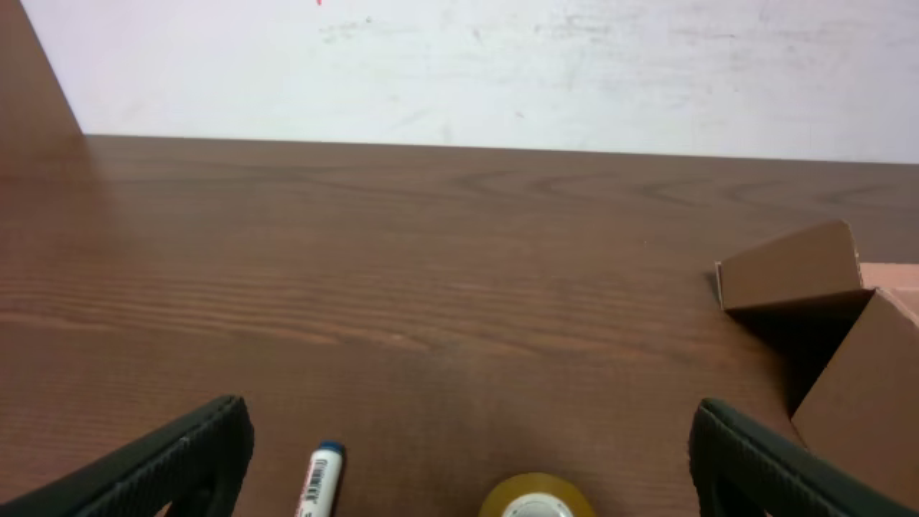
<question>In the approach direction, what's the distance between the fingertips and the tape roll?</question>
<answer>Around 2.9 inches forward.</answer>
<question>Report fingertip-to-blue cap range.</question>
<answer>About 6.8 inches from the blue cap.</answer>
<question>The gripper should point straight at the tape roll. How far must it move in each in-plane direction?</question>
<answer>Approximately 1.3 inches right and 4.7 inches down.</answer>
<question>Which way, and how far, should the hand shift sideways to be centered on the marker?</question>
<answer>That's 2.7 inches left.</answer>
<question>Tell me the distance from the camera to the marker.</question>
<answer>8.8 inches or so.</answer>
